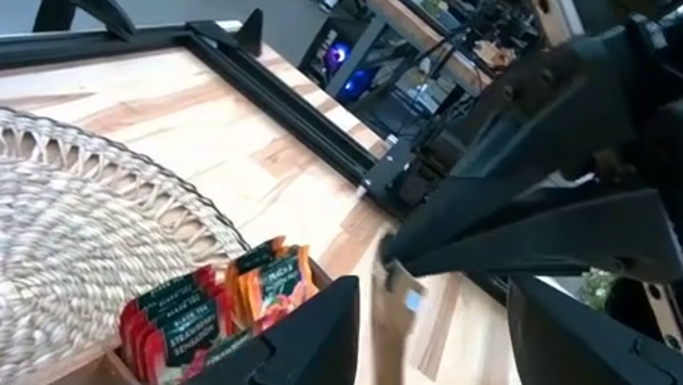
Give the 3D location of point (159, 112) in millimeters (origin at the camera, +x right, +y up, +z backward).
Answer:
(-191, 85, -540)

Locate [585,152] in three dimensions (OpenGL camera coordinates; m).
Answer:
(0.066, 0.011, -0.124)

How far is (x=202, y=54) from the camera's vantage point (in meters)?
0.670

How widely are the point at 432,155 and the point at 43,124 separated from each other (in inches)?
15.66

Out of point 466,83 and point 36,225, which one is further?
point 466,83

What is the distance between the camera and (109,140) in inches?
18.09

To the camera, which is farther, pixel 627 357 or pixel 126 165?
pixel 126 165

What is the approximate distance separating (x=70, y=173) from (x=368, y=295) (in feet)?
0.951

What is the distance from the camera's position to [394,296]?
12.6 centimetres

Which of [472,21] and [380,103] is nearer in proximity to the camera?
[472,21]

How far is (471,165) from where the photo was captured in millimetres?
142

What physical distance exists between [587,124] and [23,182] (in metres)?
0.392

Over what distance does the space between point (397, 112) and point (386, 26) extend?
2.700 ft

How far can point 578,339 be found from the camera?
69mm

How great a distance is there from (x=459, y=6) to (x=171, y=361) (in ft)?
6.347

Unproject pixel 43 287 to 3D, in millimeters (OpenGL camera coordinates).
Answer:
(-189, -61, -326)

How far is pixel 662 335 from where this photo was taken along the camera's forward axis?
150mm

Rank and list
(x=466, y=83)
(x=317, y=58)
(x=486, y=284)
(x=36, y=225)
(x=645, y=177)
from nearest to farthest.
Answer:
(x=645, y=177) → (x=36, y=225) → (x=486, y=284) → (x=466, y=83) → (x=317, y=58)

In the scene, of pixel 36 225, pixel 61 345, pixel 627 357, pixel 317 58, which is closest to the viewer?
pixel 627 357

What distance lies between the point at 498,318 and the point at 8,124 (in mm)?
552

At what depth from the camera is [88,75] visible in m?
0.518

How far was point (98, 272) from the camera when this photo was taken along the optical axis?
356 mm

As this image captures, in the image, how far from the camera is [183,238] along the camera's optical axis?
422 millimetres
